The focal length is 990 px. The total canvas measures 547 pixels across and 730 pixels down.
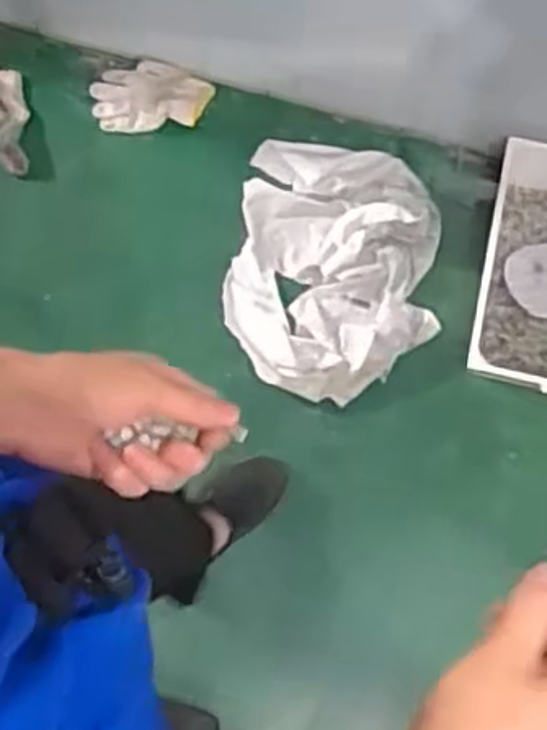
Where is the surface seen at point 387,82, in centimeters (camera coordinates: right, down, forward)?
(16.6, -41.1, 142.1)

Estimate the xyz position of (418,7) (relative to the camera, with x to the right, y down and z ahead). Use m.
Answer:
(0.185, -0.456, 1.246)

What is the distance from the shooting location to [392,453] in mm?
1439

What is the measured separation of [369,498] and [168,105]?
67.9 cm

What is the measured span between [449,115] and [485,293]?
0.267m

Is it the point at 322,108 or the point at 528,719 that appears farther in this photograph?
the point at 322,108

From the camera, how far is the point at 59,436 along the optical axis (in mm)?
502

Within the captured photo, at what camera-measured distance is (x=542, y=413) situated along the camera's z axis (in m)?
1.417

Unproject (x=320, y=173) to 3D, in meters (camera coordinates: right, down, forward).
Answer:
(0.072, -0.293, 1.500)

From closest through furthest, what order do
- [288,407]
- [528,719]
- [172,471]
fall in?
[528,719]
[172,471]
[288,407]

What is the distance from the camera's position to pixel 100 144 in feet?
5.052

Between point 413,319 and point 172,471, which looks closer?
point 172,471

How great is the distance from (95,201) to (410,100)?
50.4 cm

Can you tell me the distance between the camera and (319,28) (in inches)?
53.18

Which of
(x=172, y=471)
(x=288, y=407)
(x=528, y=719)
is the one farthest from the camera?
(x=288, y=407)

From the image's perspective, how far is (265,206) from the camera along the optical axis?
1499 millimetres

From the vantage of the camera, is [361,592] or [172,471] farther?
[361,592]

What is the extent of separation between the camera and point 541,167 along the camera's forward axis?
1466 mm

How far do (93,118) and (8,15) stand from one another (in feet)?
0.670

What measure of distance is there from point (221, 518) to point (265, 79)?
2.200 feet

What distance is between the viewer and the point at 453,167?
1547mm

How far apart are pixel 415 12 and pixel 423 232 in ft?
1.054

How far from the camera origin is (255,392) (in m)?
1.416
